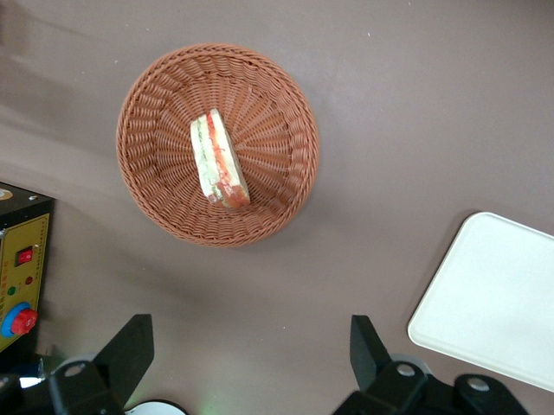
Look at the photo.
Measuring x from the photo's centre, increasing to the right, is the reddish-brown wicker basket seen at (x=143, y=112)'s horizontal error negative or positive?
negative
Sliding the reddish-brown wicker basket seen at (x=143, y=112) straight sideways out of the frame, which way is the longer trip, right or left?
right
